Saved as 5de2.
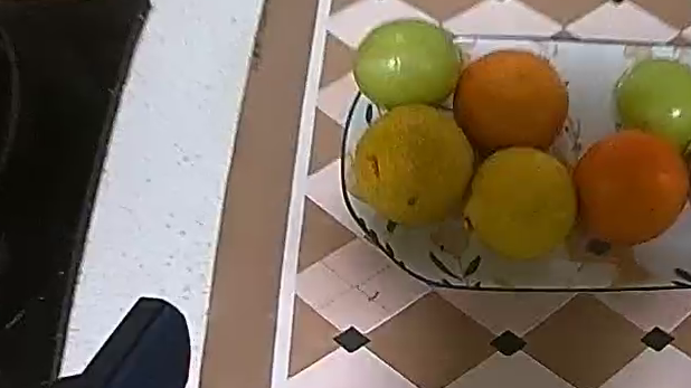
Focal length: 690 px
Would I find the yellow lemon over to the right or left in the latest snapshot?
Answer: Right
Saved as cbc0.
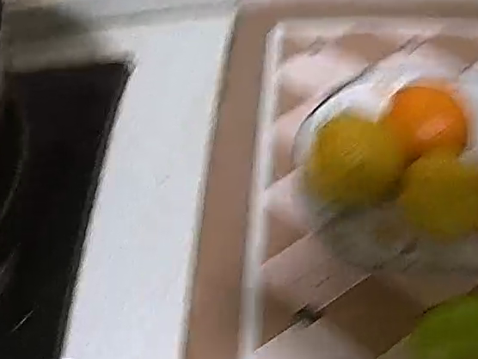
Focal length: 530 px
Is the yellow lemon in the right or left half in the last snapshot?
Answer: Right
